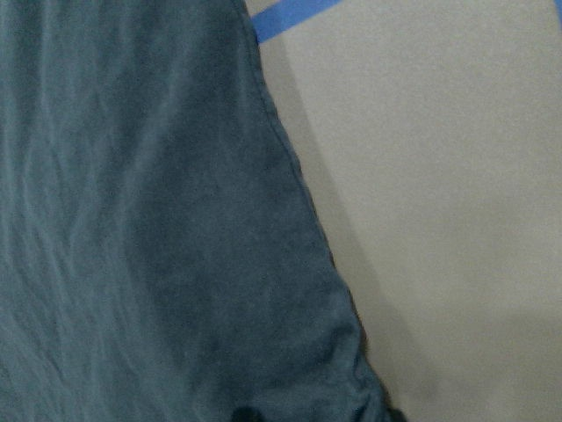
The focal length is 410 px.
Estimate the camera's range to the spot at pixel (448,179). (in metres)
0.127 meters.
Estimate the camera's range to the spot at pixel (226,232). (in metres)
0.155 meters.
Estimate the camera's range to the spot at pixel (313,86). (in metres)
0.141 meters.
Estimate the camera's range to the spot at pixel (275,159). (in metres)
0.149 meters.
